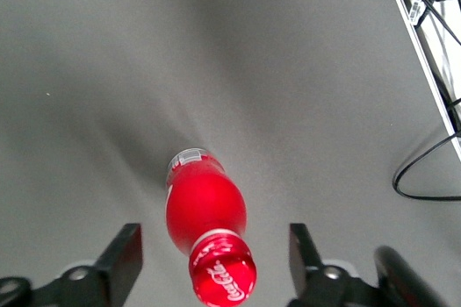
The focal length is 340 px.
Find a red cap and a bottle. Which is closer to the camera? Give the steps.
Red cap: at (223, 273), depth ≈ 13.4 cm
Bottle: at (205, 206), depth ≈ 17.8 cm
Compare the depths: 13.4 < 17.8
Closer to the camera: red cap
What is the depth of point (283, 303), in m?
0.338
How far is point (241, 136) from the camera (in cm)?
31.8
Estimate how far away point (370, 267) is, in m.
0.355
